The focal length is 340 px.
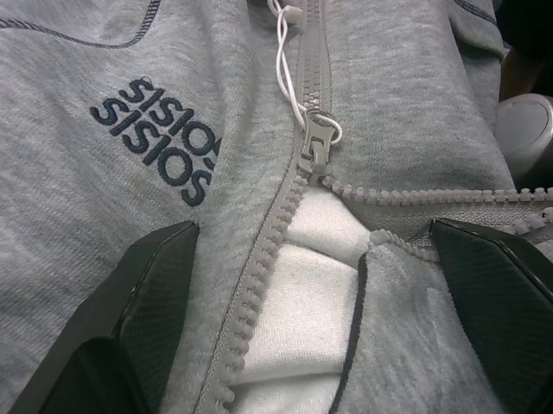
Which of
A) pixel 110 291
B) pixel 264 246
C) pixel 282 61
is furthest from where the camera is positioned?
pixel 282 61

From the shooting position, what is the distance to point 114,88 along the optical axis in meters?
0.106

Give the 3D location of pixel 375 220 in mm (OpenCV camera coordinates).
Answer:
(30, 4, 105)

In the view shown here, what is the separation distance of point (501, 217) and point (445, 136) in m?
0.029

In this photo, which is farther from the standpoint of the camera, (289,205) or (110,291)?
(289,205)

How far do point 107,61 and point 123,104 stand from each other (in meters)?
0.020

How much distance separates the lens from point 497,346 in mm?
75

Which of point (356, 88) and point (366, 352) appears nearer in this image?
point (366, 352)

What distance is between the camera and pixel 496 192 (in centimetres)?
10.2

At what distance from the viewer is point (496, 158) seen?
0.354 feet

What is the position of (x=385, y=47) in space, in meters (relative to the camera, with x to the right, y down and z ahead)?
(0.040, -0.059, 0.124)

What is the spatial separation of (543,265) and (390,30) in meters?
0.099

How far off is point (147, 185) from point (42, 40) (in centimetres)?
5.5

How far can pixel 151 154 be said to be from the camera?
100 millimetres

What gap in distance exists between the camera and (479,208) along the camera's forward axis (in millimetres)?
102

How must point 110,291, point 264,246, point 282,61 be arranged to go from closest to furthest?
1. point 110,291
2. point 264,246
3. point 282,61

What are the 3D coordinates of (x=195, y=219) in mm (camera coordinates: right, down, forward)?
(-24, 3, 101)

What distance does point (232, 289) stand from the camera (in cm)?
8.5

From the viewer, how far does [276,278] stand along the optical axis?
9.0 cm

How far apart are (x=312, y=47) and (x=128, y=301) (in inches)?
4.37

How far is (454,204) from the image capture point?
104mm

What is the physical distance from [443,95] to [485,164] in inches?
1.04

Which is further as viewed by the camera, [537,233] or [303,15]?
[303,15]
